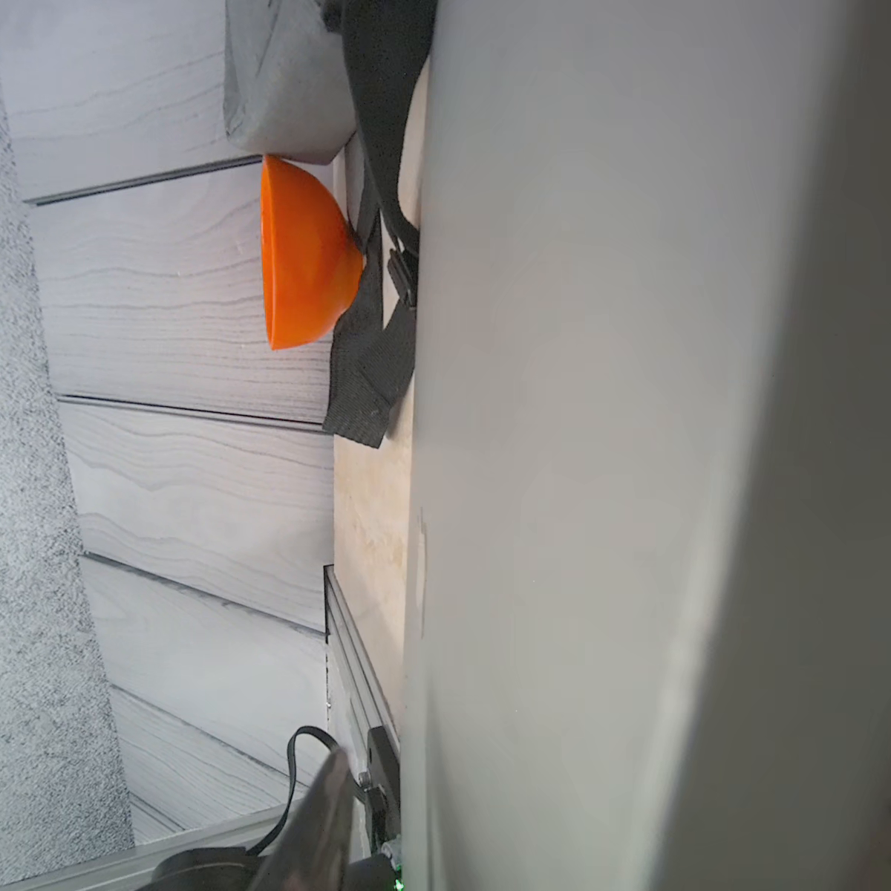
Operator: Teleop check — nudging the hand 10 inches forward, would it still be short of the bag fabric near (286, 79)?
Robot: Nope.
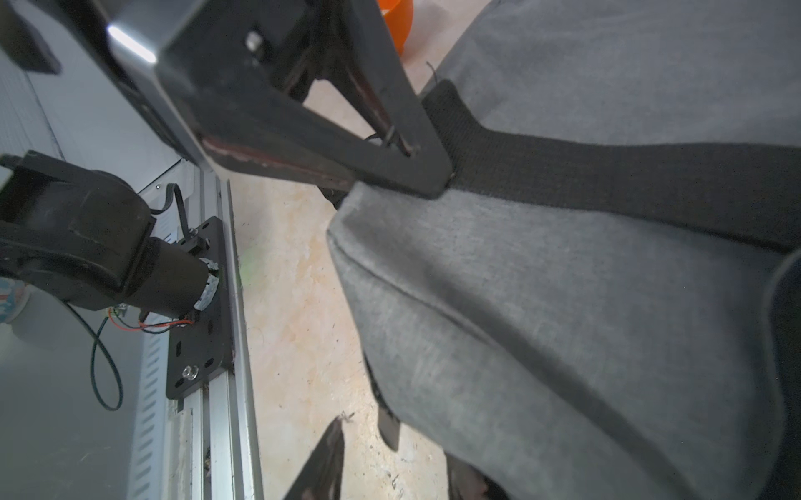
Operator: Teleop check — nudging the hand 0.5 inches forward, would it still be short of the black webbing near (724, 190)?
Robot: Yep.
